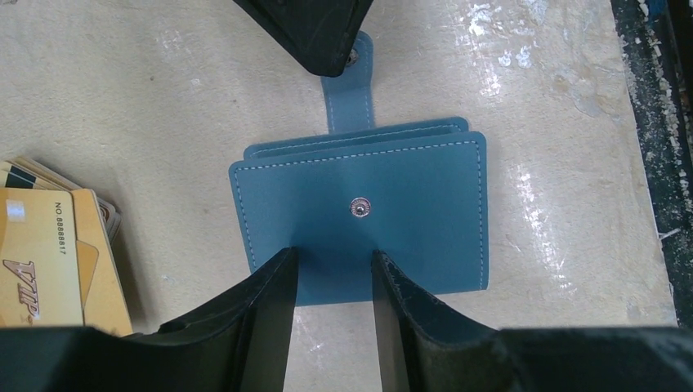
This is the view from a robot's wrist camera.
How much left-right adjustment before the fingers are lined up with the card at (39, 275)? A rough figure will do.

142 mm left

